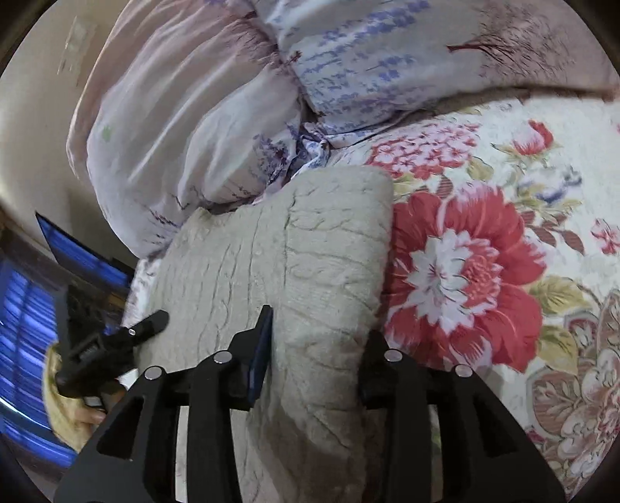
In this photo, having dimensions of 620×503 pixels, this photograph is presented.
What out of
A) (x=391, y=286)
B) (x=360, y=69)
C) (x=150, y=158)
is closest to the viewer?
(x=391, y=286)

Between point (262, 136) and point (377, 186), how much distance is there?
137 millimetres

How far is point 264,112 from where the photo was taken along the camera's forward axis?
0.199m

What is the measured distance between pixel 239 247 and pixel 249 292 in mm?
49

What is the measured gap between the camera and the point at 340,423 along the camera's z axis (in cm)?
7.3

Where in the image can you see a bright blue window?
(23, 329)

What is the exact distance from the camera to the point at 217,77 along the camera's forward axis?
175 mm

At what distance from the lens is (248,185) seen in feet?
0.818

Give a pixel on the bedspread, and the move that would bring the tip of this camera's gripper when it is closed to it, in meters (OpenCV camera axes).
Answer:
(484, 271), offset (0.089, -0.026, -0.031)

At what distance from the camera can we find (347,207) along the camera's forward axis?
12.5 cm

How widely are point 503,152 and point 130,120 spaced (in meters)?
0.356

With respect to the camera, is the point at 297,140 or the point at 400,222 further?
the point at 297,140

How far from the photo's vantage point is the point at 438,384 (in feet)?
0.215

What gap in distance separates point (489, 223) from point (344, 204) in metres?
0.086

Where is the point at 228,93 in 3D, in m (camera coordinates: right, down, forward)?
(-0.081, -0.157, 0.190)

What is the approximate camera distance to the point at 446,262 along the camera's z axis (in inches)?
4.53

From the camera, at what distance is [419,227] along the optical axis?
5.34 inches

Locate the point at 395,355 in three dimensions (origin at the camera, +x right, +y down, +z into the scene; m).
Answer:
(0.032, 0.039, 0.079)

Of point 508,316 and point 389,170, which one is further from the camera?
point 389,170
